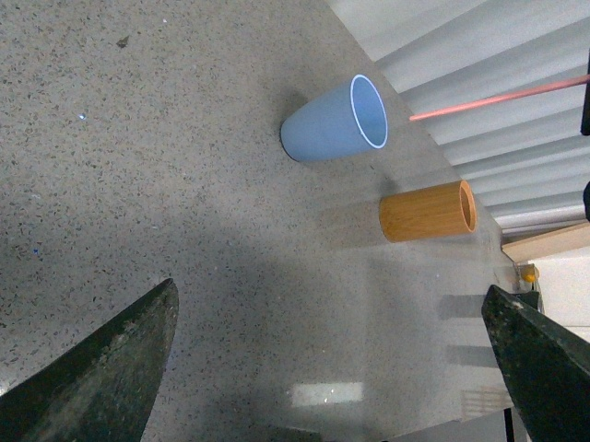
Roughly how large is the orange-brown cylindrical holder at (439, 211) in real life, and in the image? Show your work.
True span ≈ 14.5 cm
Edge pixels: (380, 221), (475, 205)
Span in the image = √((475 - 380)² + (221 - 205)²) = 96 px
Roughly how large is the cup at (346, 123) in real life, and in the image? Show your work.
True span ≈ 11.8 cm
Edge pixels: (289, 156), (381, 104)
Span in the image = √((381 - 289)² + (156 - 104)²) = 106 px
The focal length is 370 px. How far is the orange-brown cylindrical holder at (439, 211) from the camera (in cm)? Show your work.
Distance from the camera = focal length × true span / span in the image = 370 × 14.5 / 96 = 55.9 cm
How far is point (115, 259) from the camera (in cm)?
25.3
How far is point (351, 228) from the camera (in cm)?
51.7
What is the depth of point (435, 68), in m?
0.69
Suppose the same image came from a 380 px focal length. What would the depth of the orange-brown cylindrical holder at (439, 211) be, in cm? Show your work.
Distance from the camera = focal length × true span / span in the image = 380 × 14.5 / 96 = 57.4 cm
